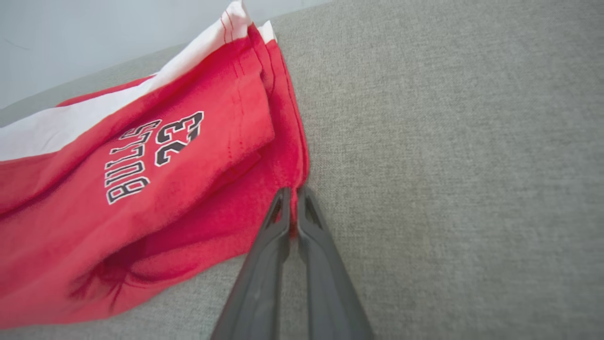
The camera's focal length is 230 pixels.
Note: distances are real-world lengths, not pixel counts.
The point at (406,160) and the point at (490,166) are 1.2 in apart.
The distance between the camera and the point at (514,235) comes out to 2.9 in.
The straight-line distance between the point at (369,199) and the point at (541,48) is 4.4 in.
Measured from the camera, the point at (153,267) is 4.0 in away.
